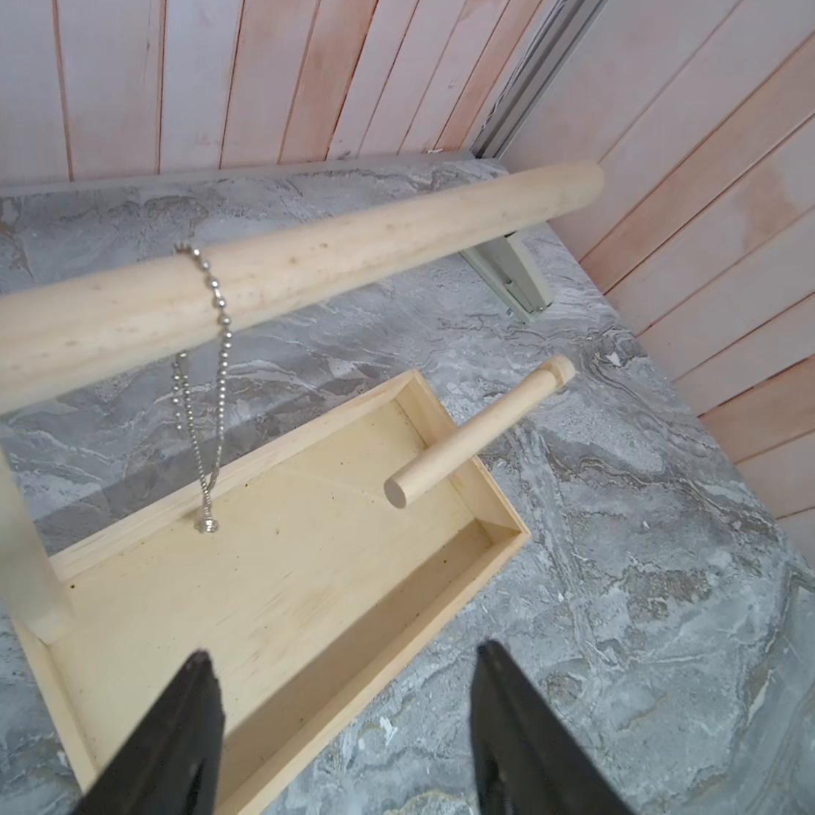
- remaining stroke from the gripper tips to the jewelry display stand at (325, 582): 17 cm
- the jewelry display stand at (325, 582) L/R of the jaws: left
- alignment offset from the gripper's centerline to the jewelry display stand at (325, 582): left: 1 cm / down: 17 cm
